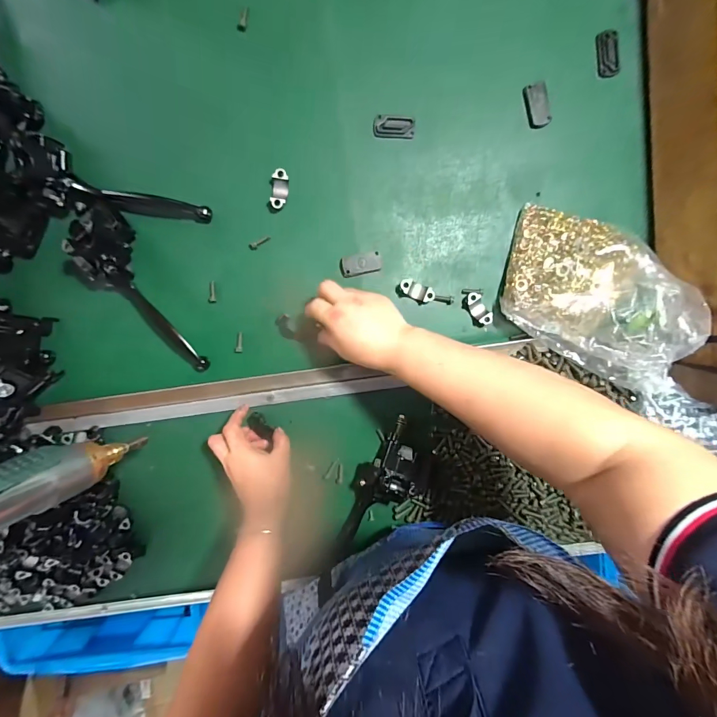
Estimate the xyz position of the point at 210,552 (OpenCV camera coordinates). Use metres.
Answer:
(-0.208, 0.272, 0.509)

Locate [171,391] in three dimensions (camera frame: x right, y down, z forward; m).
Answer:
(-0.240, 0.043, 0.465)

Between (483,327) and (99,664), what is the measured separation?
0.962 metres

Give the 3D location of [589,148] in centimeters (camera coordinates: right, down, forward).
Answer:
(28.0, -25.5, 43.9)

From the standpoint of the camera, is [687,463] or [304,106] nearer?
[687,463]

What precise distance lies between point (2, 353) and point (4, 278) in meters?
0.103

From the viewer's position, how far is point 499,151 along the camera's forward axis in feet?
1.462

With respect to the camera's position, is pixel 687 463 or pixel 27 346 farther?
pixel 27 346

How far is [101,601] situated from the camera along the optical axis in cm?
49.2

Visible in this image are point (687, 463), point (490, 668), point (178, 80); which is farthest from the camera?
point (178, 80)

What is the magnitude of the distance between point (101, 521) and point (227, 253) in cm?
38.8

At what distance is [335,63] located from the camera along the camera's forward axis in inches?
17.24

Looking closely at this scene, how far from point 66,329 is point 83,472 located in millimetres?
268

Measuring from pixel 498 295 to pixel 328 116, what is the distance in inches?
11.90

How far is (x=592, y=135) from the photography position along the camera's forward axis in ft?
1.432

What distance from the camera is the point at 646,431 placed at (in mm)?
242

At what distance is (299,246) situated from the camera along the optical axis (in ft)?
1.459

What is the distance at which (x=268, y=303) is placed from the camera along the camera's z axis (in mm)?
457

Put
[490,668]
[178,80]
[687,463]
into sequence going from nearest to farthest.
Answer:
[490,668]
[687,463]
[178,80]

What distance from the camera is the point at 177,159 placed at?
0.439 metres

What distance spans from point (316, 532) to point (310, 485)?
0.058 metres

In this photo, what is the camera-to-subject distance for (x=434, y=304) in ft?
1.505
